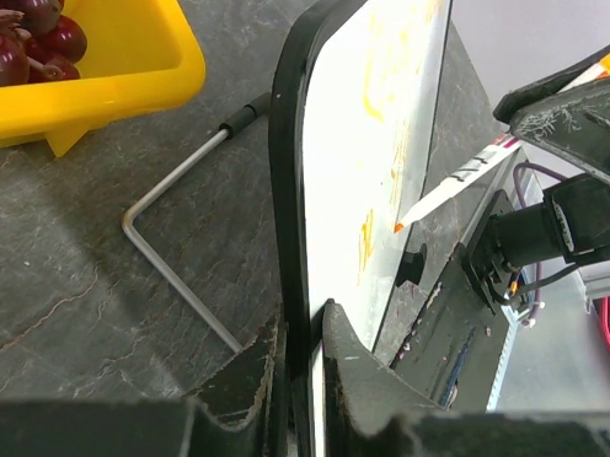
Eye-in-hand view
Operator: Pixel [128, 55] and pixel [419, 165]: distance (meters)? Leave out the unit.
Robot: 0.186
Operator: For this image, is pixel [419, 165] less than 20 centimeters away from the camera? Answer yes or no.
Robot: No.
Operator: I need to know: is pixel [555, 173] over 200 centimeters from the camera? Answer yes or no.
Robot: No.
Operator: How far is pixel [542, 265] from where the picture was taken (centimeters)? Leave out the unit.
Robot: 67.0
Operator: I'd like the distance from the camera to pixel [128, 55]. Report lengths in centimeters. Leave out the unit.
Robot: 20.7
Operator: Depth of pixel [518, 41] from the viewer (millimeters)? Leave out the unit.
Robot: 710
